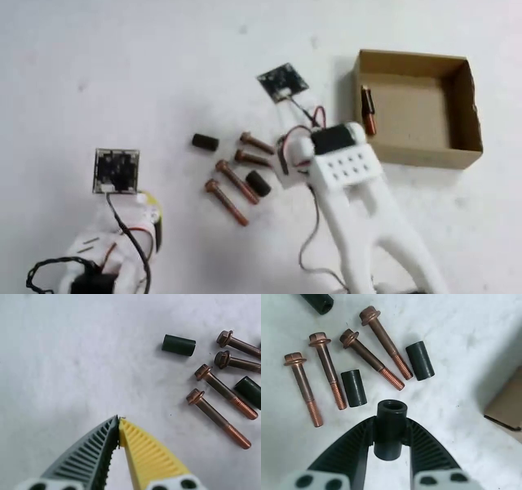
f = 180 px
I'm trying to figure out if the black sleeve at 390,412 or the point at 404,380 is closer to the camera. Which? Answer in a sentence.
The closer one is the black sleeve at 390,412.
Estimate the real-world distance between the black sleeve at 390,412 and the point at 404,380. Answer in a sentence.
It's about 6.8 cm.
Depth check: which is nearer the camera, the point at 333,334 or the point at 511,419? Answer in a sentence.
It's the point at 511,419.
